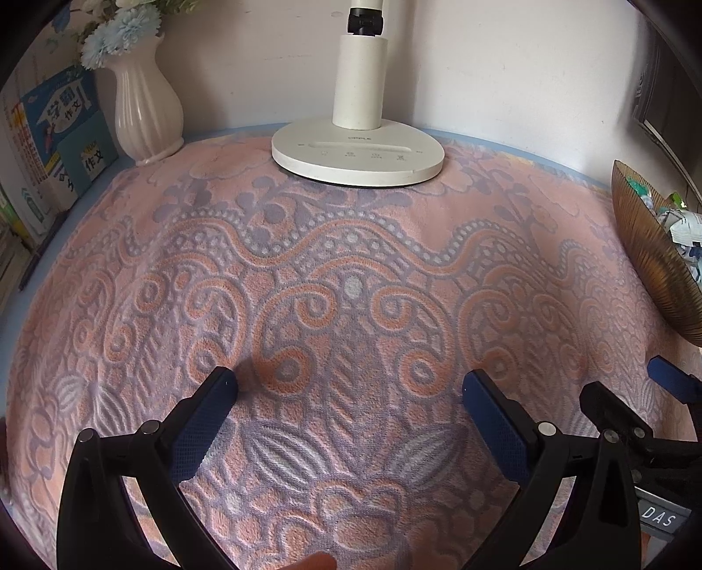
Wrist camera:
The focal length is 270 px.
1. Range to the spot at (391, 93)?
The picture puts the spot at (391, 93) at a depth of 27 centimetres.
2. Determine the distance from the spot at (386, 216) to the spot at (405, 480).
Between the spot at (386, 216) and the spot at (405, 480), the distance is 15 centimetres.
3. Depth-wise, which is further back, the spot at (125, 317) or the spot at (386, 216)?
Given the spot at (125, 317) and the spot at (386, 216), the farther one from the lens is the spot at (386, 216).
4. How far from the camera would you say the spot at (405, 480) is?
In camera coordinates, the spot at (405, 480) has a depth of 9 centimetres.
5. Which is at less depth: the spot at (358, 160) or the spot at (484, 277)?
Out of the spot at (358, 160) and the spot at (484, 277), closest to the camera is the spot at (484, 277).
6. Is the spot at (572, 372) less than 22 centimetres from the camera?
Yes.
